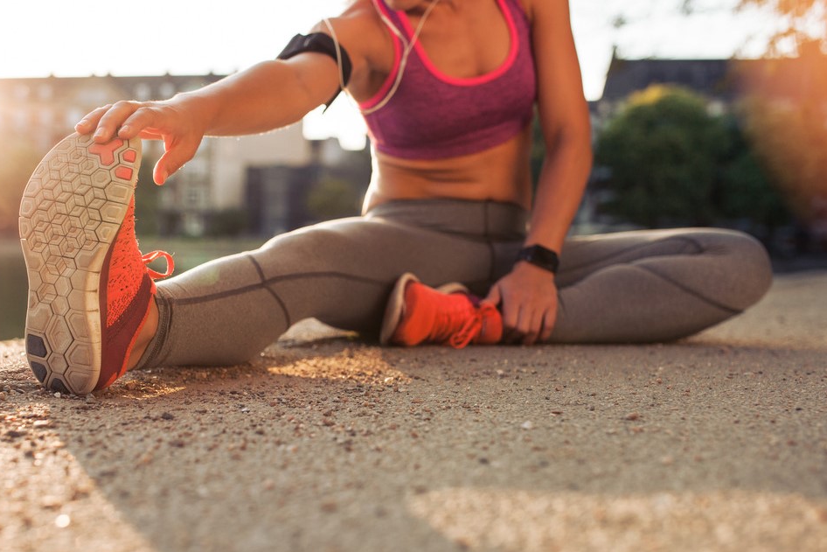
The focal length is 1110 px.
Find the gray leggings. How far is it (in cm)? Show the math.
Location: (448, 254)
Edge pixels: (158, 294), (769, 267)
Apparent size = sqrt((769 - 158)^2 + (294 - 267)^2) = 612 px
Physical size ≈ 85.1 cm
Distance from the camera = focal length * physical size / apparent size = 1110 * 85.1 / 612 = 154.3 cm
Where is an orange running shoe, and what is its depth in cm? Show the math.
Location: (85, 264)
Edge pixels: (80, 392), (89, 135)
Apparent size = sqrt((89 - 80)^2 + (392 - 135)^2) = 257 px
Physical size ≈ 25.5 cm
Distance from the camera = focal length * physical size / apparent size = 1110 * 25.5 / 257 = 110.1 cm
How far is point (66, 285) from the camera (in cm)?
108.6
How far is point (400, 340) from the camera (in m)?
1.486
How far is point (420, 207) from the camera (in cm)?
159.1
